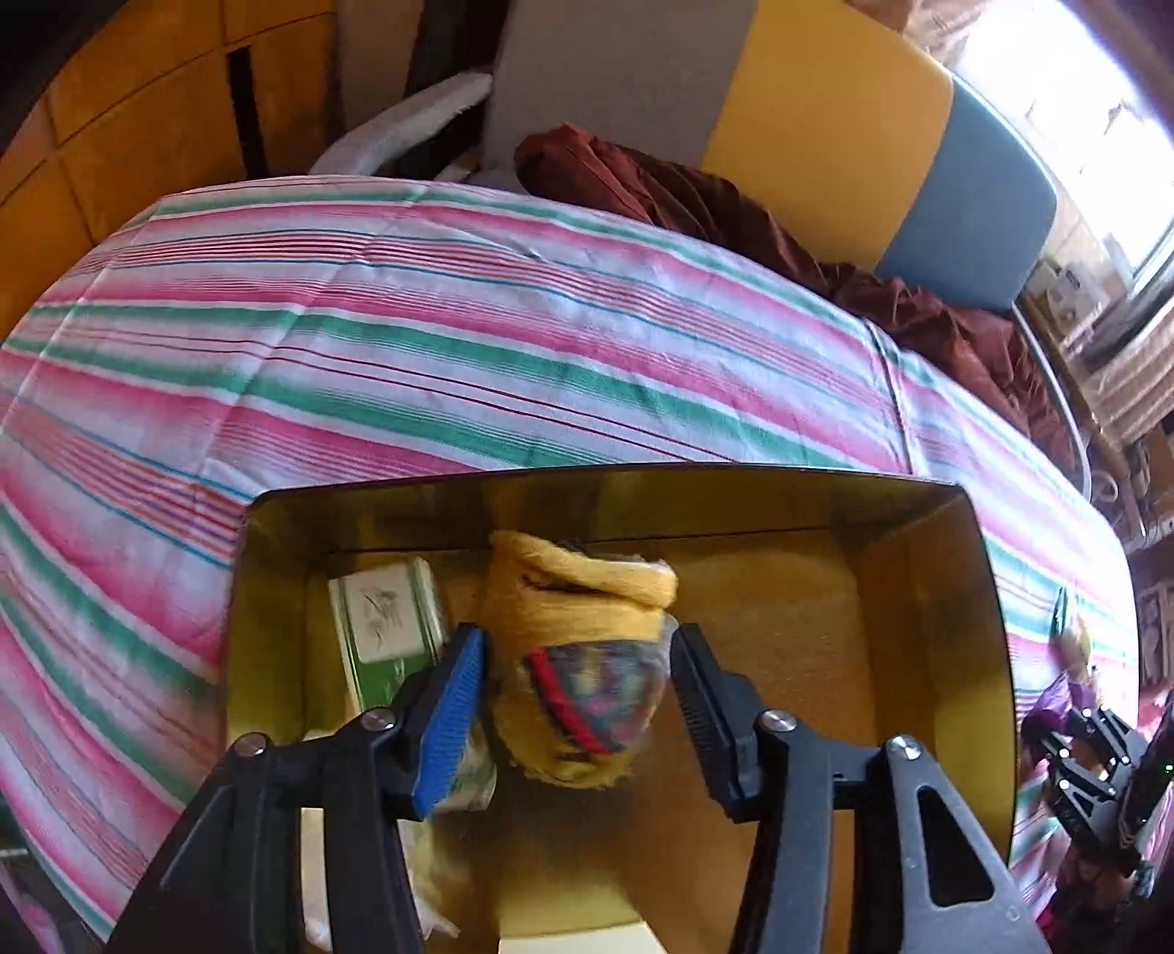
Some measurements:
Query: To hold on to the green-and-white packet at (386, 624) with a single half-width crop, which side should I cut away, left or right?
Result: right
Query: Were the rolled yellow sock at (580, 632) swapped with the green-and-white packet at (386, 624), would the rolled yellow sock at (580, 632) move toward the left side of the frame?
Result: yes
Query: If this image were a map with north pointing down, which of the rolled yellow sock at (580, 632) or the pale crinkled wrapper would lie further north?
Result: the pale crinkled wrapper
